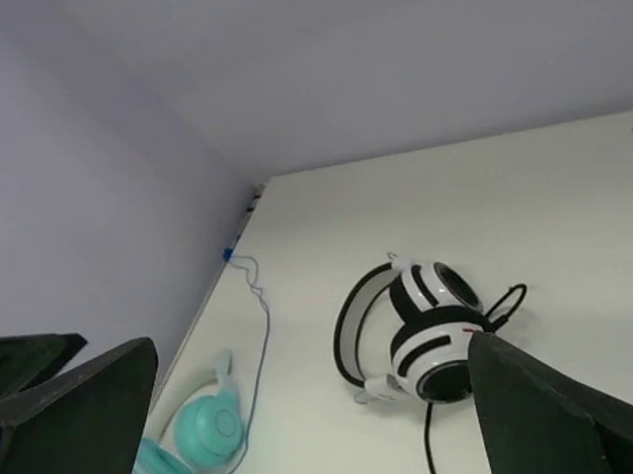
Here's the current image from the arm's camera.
[request] Which sits in front relative to the camera, the surface at <605, 49> or the surface at <107, 284>?
[1] the surface at <107, 284> [2] the surface at <605, 49>
[reply] [2] the surface at <605, 49>
[request] The surface at <610, 289> and the surface at <536, 228>: which is further from the camera?
[1] the surface at <610, 289> [2] the surface at <536, 228>
[reply] [2] the surface at <536, 228>
[request] depth from camera for the surface at <248, 157>
[1] 100.4 cm [2] 22.5 cm [3] 61.0 cm [4] 37.0 cm
[reply] [1] 100.4 cm
[request] Okay, the surface at <576, 398> versus the surface at <565, 323>: which one's closer to the camera?
[1] the surface at <576, 398> [2] the surface at <565, 323>
[reply] [1] the surface at <576, 398>
[request] dist the surface at <565, 323> to the surface at <248, 157>?
[1] 32.7 cm [2] 65.4 cm
[reply] [2] 65.4 cm
[request] distance from the surface at <610, 289> to the surface at <576, 398>?
[1] 45.8 cm [2] 21.0 cm [3] 100.0 cm
[reply] [1] 45.8 cm
